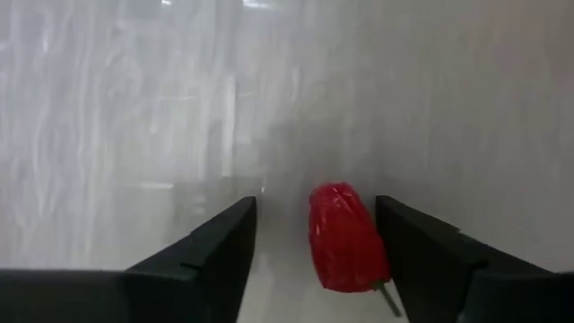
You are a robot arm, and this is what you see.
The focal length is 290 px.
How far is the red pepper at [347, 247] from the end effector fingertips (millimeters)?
24 millimeters

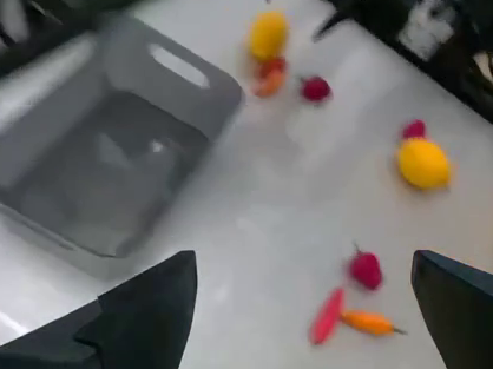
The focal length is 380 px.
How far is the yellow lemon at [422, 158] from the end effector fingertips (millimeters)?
387 millimeters

